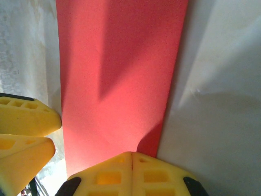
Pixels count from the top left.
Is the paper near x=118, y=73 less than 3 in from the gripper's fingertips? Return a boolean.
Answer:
true
